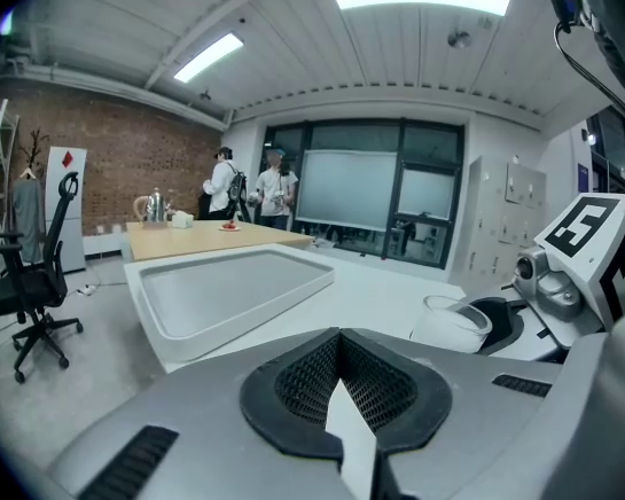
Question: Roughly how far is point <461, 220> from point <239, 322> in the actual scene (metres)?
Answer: 2.5

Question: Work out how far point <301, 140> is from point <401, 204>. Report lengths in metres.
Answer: 2.1

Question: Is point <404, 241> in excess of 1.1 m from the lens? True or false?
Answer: True

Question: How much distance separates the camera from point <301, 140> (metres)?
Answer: 2.8

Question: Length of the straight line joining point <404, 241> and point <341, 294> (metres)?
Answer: 2.3

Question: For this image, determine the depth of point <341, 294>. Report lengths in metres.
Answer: 0.4

